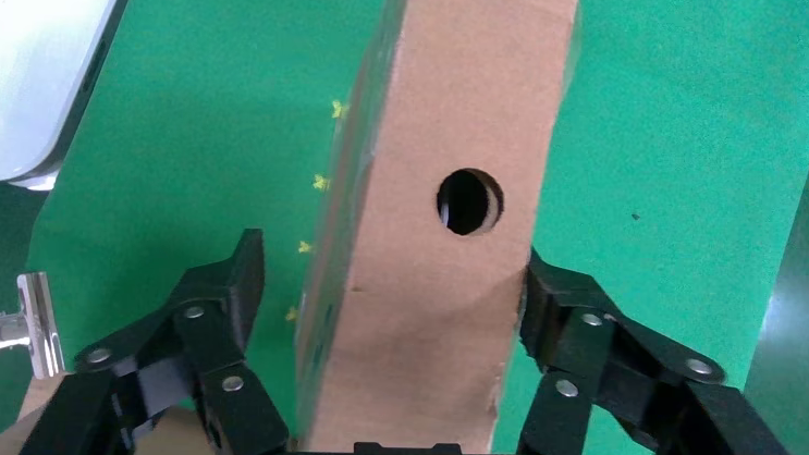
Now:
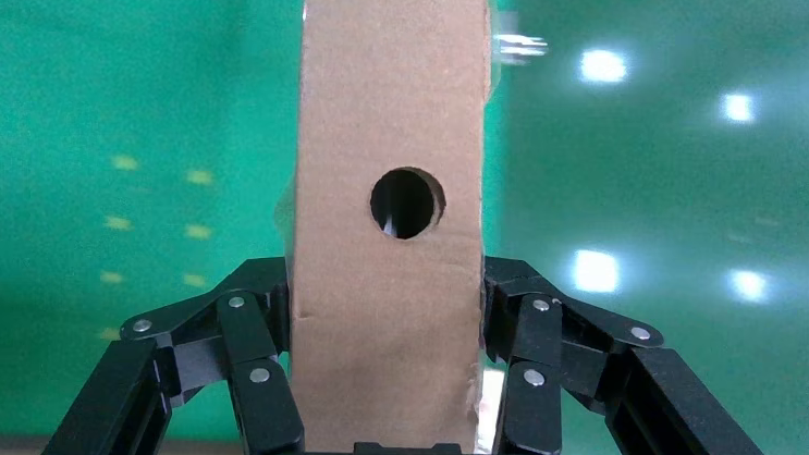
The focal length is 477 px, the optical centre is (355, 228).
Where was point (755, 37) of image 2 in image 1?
out of view
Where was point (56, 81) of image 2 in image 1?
out of view
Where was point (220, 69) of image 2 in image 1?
out of view
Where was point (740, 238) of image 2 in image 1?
out of view
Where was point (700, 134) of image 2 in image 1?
out of view
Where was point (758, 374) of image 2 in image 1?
out of view
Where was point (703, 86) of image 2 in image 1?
out of view
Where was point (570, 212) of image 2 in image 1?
out of view
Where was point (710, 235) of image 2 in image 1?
out of view
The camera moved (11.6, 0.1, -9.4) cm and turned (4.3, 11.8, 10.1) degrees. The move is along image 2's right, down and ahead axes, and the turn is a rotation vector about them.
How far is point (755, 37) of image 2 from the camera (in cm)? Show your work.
Match in image 1: out of view, so can't triangulate
Depth: about 75.4 cm
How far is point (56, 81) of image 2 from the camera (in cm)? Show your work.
Match in image 1: out of view, so can't triangulate
Depth: about 46.3 cm
